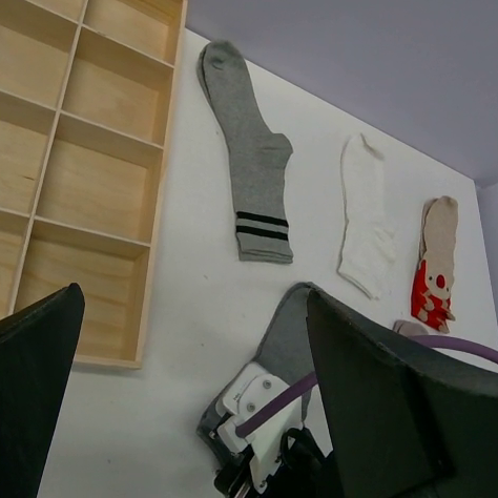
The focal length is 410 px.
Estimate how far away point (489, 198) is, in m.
0.85
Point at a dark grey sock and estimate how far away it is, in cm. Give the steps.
Location: (261, 151)
Edge pixels: (229, 44), (279, 263)
Size in pixels = sqrt((279 - 229)**2 + (263 - 44)**2) = 225 px
Real size ~ 30.8 cm
Distance = focal length * real size / size in pixels = 410 * 30.8 / 225 = 56.1 cm
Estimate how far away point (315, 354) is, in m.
0.14
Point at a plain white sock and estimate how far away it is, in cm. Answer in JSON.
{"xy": [369, 248], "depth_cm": 60.9}
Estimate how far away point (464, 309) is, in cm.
70.3
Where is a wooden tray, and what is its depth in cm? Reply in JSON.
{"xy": [20, 167], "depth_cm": 39.6}
